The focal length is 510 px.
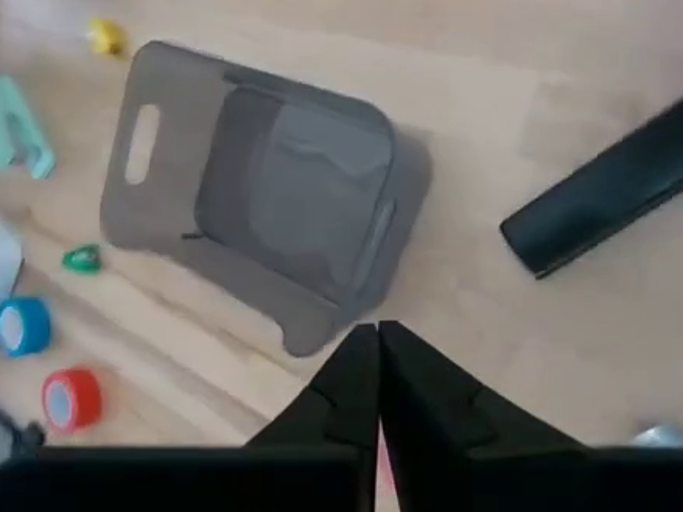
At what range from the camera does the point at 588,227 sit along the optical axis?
260 millimetres

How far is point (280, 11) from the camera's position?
14.05 inches

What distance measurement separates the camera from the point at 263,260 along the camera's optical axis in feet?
1.229

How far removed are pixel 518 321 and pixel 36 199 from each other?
48.3cm

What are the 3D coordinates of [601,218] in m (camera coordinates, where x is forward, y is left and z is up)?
(0.257, -0.131, 0.019)

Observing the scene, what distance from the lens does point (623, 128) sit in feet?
0.856

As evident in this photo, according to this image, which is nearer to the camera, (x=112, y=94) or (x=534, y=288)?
(x=534, y=288)

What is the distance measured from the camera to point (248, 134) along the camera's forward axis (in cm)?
37.4

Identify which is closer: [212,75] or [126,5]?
[212,75]

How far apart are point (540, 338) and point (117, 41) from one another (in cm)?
41.3

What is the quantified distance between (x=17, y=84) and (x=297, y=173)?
37.1 centimetres

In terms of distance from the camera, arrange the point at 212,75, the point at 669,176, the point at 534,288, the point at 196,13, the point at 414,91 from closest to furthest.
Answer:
the point at 669,176
the point at 534,288
the point at 414,91
the point at 212,75
the point at 196,13

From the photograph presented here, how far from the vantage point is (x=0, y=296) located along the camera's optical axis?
530 millimetres

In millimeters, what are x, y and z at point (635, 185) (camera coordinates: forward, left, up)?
(250, -144, 34)

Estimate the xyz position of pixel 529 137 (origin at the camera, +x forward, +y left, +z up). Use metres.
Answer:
(0.283, -0.105, 0.066)

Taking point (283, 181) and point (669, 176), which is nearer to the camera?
point (669, 176)

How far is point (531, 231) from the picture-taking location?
0.897ft

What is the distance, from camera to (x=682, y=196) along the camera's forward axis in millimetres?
251

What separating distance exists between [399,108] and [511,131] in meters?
0.071

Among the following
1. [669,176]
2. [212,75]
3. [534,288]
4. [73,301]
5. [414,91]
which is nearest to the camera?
[669,176]

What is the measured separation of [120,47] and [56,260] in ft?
0.724

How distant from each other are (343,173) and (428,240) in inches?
2.93

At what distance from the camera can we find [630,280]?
0.264 meters
